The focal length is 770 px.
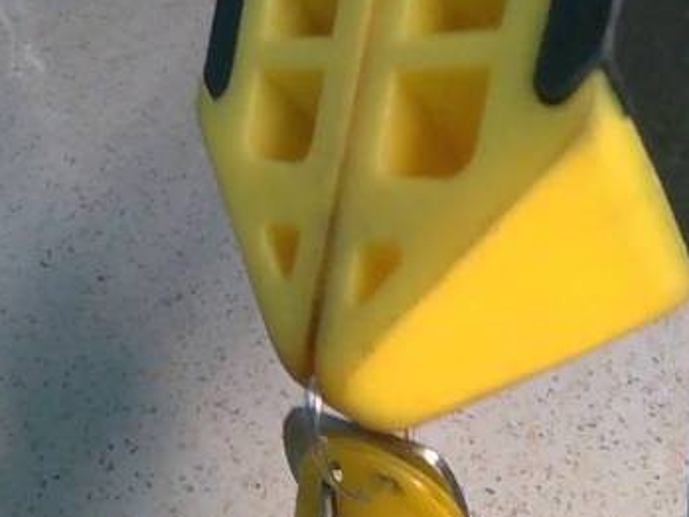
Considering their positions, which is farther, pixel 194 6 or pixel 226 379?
pixel 194 6

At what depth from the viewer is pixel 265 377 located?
1.130 feet

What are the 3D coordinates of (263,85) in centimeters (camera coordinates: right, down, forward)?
(-0.9, -1.9, 8.7)

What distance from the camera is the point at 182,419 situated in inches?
12.81

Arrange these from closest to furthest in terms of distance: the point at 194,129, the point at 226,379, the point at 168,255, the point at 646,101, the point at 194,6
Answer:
1. the point at 646,101
2. the point at 226,379
3. the point at 168,255
4. the point at 194,129
5. the point at 194,6

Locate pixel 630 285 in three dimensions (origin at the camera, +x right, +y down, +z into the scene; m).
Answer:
(0.028, 0.003, 0.075)

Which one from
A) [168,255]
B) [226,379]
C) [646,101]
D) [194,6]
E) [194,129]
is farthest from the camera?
[194,6]

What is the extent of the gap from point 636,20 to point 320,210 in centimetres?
3.3

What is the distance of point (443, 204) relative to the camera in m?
0.069

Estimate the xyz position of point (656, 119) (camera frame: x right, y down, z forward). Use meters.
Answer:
(0.027, -0.012, 0.068)

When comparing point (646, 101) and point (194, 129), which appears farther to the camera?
point (194, 129)

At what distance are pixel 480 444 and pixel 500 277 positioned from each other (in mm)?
272

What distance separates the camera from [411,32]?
0.075 metres

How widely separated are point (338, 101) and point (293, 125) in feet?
0.039

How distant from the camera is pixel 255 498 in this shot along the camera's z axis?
30.0 centimetres

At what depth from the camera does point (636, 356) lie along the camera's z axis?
1.209ft

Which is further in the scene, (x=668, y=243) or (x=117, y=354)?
(x=117, y=354)

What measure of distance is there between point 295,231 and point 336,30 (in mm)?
21

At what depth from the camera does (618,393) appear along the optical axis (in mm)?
351

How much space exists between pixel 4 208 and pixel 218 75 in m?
0.367

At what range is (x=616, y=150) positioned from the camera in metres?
0.063

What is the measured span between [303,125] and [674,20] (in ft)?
0.130

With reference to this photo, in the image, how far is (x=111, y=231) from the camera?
408 millimetres
